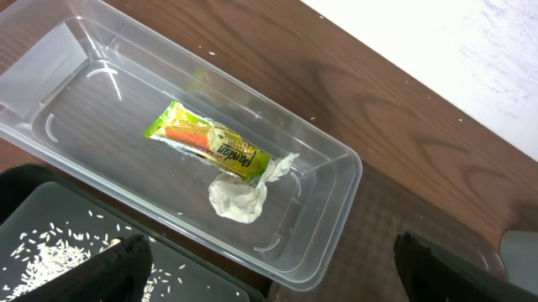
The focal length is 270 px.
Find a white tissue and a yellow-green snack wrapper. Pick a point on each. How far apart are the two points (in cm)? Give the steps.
White tissue: pixel (236, 198), depth: about 28.4 cm
Yellow-green snack wrapper: pixel (198, 137), depth: about 30.0 cm
Gap in the image plane: about 7.8 cm
Depth gap = 30.0 - 28.4 = 1.6 cm
Total distance = sqrt(gap in the image plane^2 + depth gap^2) = sqrt(7.8^2 + 1.6^2) = 8.0 cm
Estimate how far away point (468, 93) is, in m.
0.429
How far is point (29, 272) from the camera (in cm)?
24.8
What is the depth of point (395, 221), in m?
0.365
